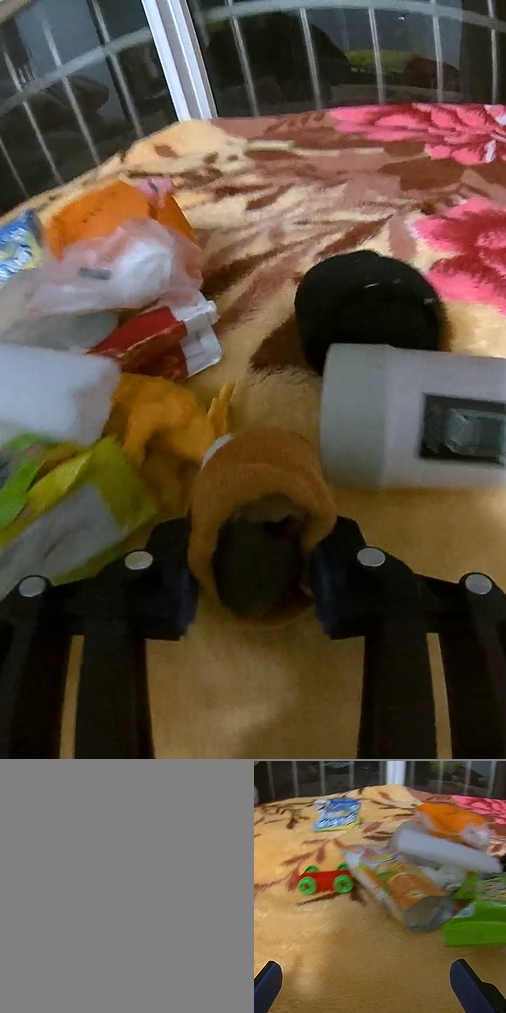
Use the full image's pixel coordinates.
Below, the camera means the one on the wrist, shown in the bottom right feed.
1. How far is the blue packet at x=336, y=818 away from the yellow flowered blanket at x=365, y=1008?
31.2 centimeters
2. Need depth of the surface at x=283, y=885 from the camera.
23.3 centimeters
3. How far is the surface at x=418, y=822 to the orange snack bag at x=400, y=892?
17.5 centimeters
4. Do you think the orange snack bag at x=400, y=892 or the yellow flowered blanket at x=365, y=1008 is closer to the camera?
the yellow flowered blanket
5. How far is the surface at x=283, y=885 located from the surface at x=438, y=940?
18.4 centimeters
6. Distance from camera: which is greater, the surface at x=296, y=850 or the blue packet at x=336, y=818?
the blue packet at x=336, y=818
